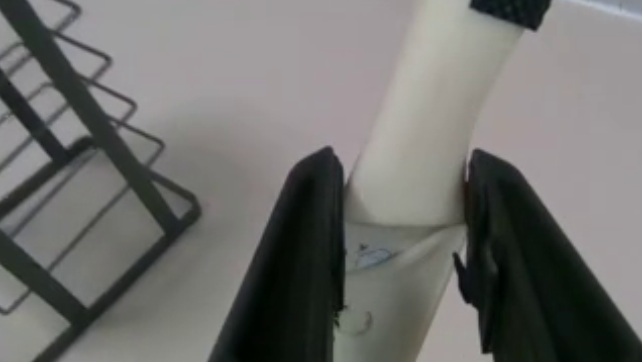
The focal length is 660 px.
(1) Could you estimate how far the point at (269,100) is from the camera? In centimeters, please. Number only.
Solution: 46.4
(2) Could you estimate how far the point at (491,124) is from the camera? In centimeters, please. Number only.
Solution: 42.1
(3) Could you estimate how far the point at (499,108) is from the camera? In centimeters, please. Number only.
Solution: 42.9
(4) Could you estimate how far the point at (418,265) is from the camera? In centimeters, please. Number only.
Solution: 12.0
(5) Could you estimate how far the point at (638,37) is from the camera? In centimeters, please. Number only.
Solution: 44.7
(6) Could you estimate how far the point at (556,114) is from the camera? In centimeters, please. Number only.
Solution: 41.8
